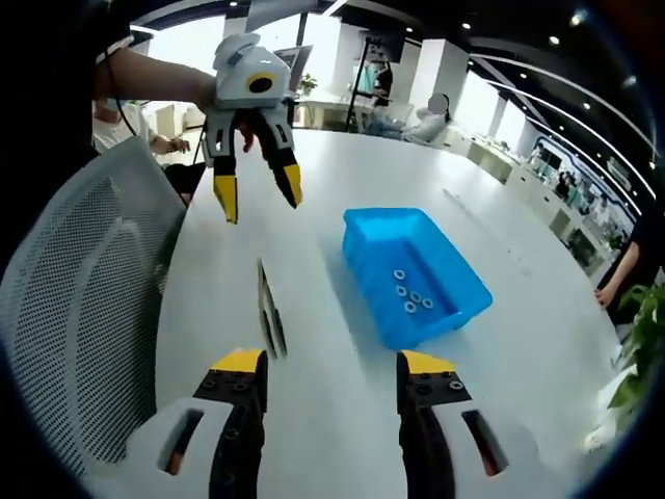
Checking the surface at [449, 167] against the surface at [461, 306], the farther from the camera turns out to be the surface at [449, 167].
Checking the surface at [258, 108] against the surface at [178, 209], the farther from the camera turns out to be the surface at [178, 209].
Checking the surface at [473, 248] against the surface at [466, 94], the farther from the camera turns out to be the surface at [466, 94].
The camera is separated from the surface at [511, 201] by 64.2 centimetres.
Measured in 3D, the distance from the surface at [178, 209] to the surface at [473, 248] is 50.6 centimetres.
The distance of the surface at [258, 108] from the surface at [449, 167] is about 74.1 centimetres.
